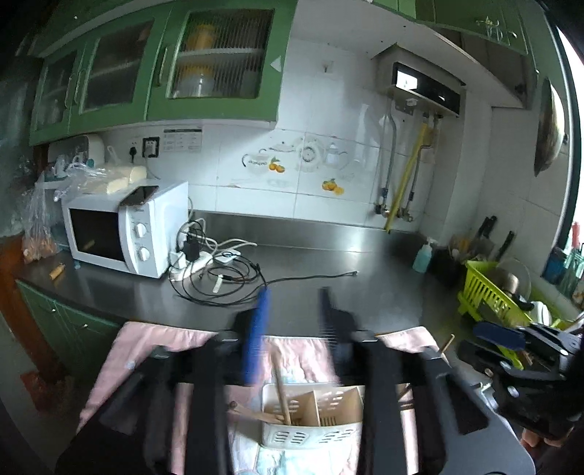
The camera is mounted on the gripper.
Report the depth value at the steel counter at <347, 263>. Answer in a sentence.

Measured from the camera, the steel counter at <347, 263> is 89.9 cm away.

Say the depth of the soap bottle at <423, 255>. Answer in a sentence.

The distance between the lens and the soap bottle at <423, 255> is 88.4 cm.

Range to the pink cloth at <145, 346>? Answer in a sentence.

The camera sees the pink cloth at <145, 346> at a depth of 35.8 cm.

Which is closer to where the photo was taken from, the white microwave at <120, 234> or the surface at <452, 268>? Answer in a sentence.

Out of the white microwave at <120, 234> and the surface at <452, 268>, closest to the camera is the white microwave at <120, 234>.

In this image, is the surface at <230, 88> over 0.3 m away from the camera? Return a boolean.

True

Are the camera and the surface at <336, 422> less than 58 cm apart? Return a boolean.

True

